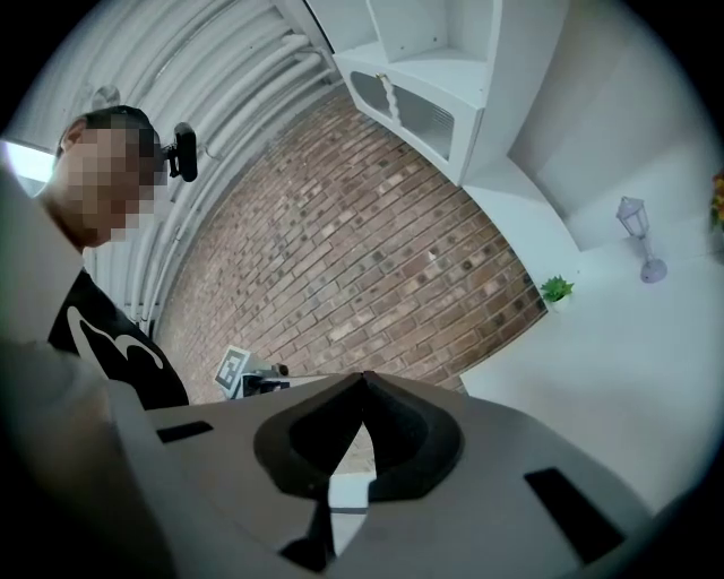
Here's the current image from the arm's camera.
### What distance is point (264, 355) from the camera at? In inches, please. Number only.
33.4

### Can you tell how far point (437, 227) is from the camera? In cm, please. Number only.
61.5

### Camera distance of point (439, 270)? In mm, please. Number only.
609

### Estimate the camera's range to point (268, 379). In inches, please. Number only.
7.0

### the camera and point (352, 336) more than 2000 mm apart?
Nope.

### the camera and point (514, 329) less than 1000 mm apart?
Yep.

